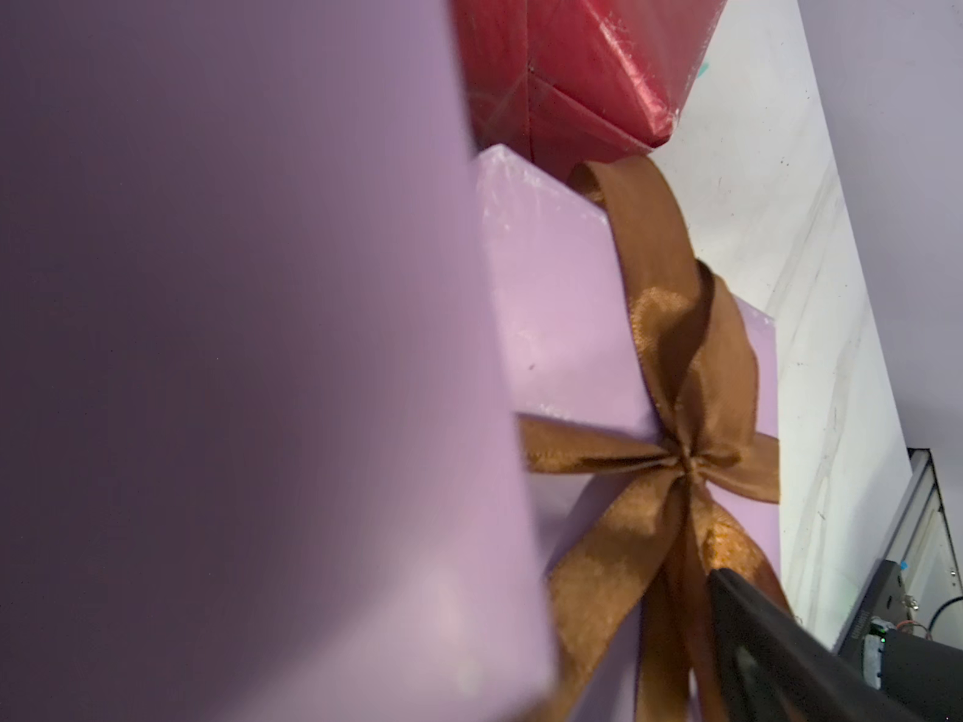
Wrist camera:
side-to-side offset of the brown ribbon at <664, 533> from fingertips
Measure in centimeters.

3.7 centimeters right, roughly.

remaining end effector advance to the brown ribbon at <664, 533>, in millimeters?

Still 6 millimeters.

